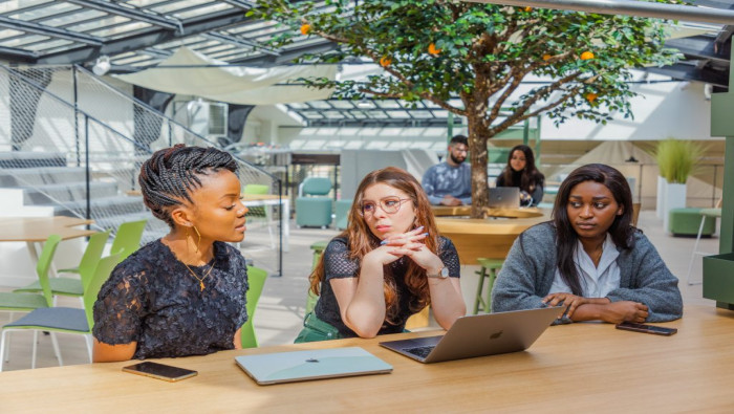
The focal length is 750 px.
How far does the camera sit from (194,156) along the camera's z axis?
1892mm

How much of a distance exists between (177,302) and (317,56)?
9.21 feet

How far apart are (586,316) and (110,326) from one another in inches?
52.6

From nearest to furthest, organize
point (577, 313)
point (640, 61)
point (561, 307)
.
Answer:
point (561, 307), point (577, 313), point (640, 61)

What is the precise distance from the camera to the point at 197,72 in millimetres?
10570

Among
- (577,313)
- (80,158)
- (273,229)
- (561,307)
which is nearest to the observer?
(561,307)

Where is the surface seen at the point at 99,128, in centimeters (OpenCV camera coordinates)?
(-448, -131, 1252)

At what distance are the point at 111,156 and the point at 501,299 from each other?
11.6 metres

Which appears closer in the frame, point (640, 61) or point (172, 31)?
point (640, 61)

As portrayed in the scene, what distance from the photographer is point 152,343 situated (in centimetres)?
183

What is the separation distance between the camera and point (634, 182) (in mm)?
15484

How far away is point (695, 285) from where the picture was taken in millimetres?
7129

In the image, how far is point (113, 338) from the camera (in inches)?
68.3

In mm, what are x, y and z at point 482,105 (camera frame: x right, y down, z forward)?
(698, -613, 4512)

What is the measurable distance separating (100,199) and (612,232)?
282 inches

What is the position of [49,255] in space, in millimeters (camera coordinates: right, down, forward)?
(-1666, 253, 3932)

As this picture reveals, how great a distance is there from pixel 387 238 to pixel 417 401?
0.81 meters

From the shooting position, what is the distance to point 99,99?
555 inches

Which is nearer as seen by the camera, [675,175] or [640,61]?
[640,61]

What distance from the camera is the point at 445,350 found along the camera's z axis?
5.55ft

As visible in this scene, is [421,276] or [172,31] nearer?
[421,276]

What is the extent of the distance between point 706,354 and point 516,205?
3564 millimetres

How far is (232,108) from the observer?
18.7 meters
